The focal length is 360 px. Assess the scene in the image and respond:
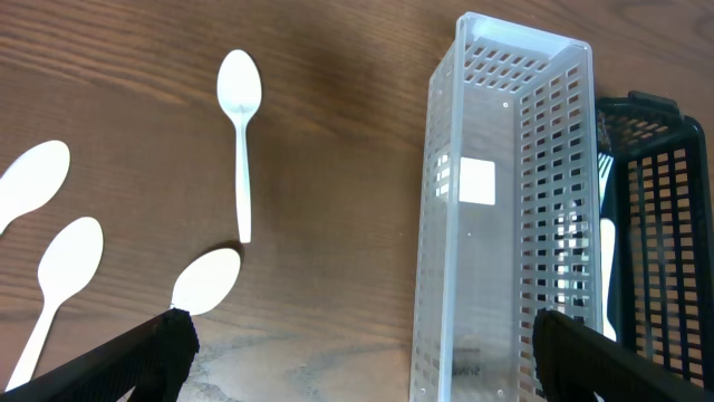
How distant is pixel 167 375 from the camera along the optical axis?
0.087 metres

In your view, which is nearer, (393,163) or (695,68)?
(393,163)

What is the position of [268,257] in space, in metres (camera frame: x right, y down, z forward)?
(-0.079, 0.048, 0.312)

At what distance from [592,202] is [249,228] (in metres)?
0.284

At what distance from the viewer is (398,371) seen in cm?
32.2

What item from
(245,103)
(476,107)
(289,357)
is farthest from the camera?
(476,107)

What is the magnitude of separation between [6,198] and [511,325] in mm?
442

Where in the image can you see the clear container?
(503, 223)

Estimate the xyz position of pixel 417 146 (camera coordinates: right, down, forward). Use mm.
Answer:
(58, -55, 363)

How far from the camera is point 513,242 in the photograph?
0.367m

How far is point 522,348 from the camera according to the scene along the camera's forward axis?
1.121ft

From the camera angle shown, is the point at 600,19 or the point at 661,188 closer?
the point at 661,188

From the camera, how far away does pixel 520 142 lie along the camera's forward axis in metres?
0.379

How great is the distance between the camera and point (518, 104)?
0.389 metres

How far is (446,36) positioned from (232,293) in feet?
1.109

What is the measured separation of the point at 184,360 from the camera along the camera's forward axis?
9.4 cm

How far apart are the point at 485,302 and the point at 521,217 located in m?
0.092

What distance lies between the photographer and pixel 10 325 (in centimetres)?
26.2
